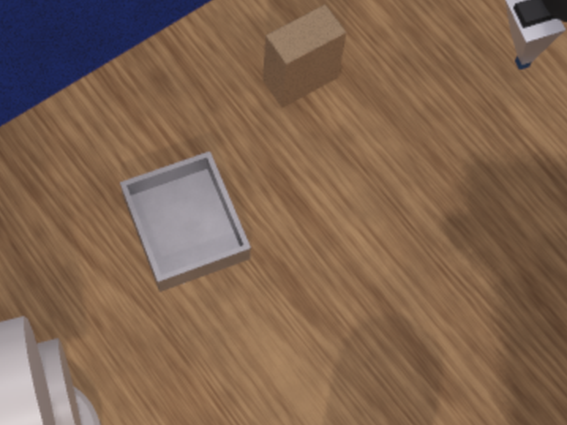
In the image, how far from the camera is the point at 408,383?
3.027 feet

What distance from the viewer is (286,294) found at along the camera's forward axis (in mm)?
946

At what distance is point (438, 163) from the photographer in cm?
100.0

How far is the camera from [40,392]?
55.4 centimetres

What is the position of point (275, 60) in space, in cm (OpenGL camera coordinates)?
(-0.7, 12.9, -96.1)

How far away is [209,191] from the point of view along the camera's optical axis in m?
0.975

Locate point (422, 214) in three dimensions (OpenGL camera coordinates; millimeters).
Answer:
(120, -1, -980)

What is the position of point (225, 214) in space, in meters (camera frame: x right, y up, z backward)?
(-0.050, -0.001, -0.968)

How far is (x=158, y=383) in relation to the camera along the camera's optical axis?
0.912 m

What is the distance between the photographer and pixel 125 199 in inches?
37.62

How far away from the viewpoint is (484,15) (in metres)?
1.061

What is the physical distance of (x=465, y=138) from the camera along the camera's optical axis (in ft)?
3.316
